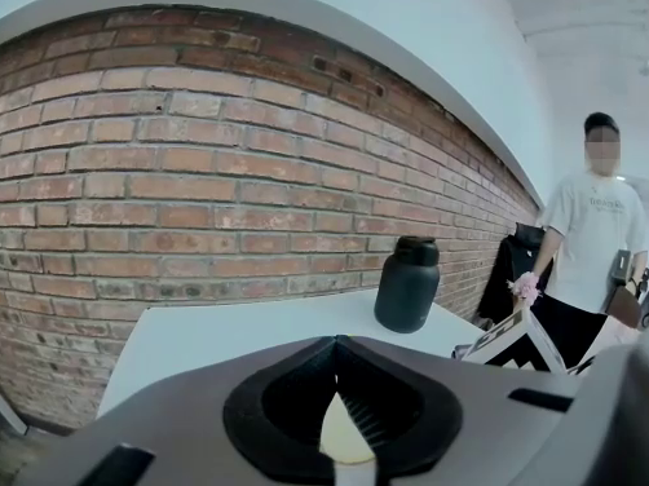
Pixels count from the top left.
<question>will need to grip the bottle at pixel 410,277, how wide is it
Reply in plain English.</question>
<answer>126 mm wide.</answer>
